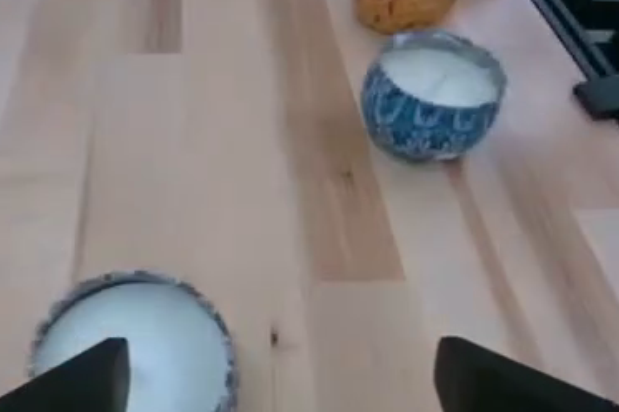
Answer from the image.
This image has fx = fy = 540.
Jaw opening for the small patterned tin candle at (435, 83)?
2.3 inches
